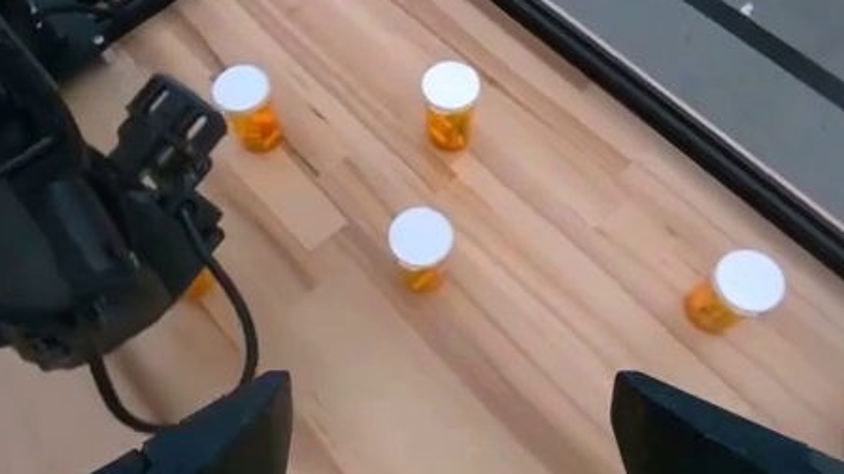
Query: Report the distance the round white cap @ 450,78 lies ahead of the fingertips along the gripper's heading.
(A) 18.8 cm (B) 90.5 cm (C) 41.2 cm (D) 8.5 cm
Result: C
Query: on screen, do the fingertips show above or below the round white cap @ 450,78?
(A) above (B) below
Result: B
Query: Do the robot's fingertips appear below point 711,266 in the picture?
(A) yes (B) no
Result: A
